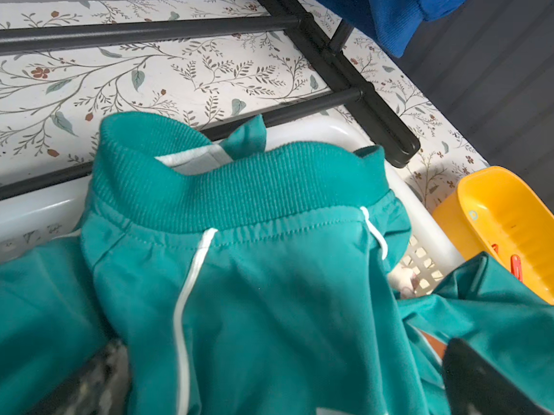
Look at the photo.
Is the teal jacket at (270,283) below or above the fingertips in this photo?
above
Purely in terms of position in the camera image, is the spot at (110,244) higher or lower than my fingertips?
higher
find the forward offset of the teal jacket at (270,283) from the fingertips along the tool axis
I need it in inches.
1.5
